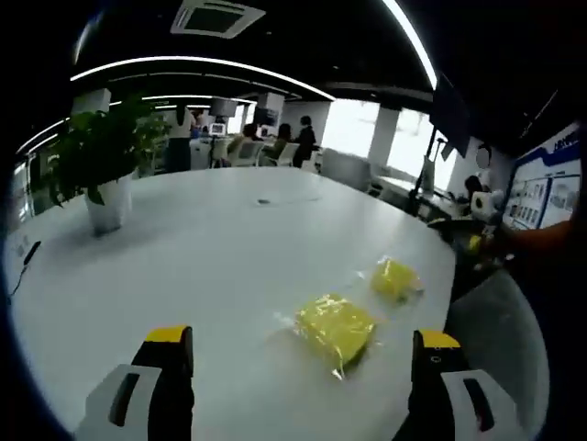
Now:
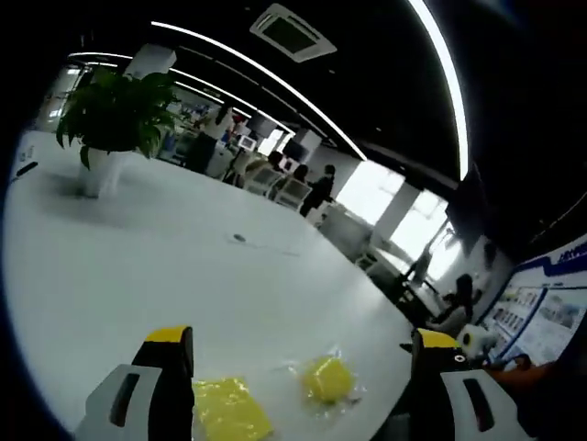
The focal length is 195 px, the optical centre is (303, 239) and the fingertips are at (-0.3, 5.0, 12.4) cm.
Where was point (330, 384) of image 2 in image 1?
[398, 281]
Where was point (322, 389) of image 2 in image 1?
[393, 283]
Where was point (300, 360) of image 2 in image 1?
[365, 270]
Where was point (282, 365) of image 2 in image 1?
[350, 279]
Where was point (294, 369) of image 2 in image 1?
[365, 277]
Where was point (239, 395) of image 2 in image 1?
[339, 303]
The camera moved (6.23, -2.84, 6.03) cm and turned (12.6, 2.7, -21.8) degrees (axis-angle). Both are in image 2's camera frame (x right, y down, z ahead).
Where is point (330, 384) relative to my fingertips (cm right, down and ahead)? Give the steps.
Same point in image 1: (398, 281)
Lens distortion: too large to triangulate
Depth ~ 23.5 cm
Right of the camera ~ 4.1 cm
Down from the camera ~ 22.1 cm
Offset = (right, down, depth) - fingertips = (4.1, 22.1, 23.5) - (-0.3, 5.0, 12.4) = (4.4, 17.1, 11.1) cm
Is that point where the fingertips would close? no
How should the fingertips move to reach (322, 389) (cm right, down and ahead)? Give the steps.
Same point in image 1: (393, 283)
Lens distortion: too large to triangulate
Depth ~ 22.6 cm
Right of the camera ~ 2.8 cm
Down from the camera ~ 22.2 cm
Offset = (right, down, depth) - fingertips = (2.8, 22.2, 22.6) - (-0.3, 5.0, 12.4) = (3.1, 17.2, 10.2) cm
Is that point where the fingertips would close? no
